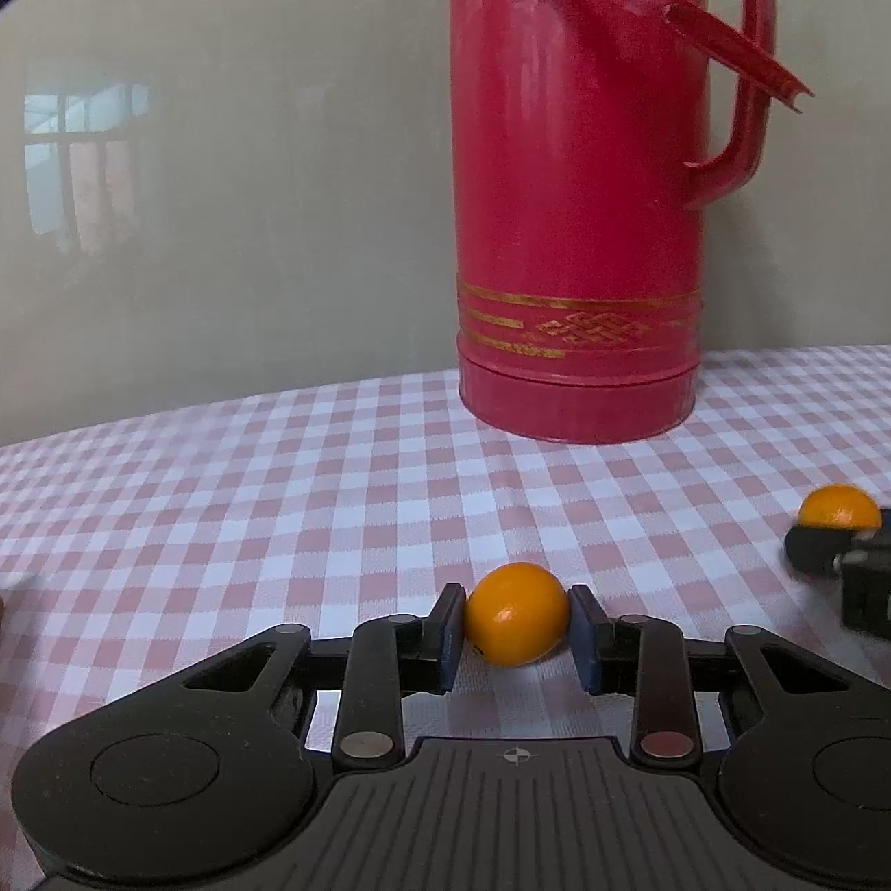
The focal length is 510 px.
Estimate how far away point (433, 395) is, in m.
0.33
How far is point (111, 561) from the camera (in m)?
0.19
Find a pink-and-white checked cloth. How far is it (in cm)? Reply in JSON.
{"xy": [138, 545], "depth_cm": 20.4}
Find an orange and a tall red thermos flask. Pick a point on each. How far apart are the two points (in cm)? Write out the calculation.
Orange: pixel (519, 611), depth ~ 13.8 cm
Tall red thermos flask: pixel (584, 171), depth ~ 20.4 cm
Difference in the image plane ~ 17.8 cm
Depth difference = 20.4 - 13.8 = 6.6 cm
Distance = sqrt(difference in the image plane**2 + depth difference**2) = sqrt(17.8**2 + 6.6**2) = 19.0 cm
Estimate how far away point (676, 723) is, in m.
0.07
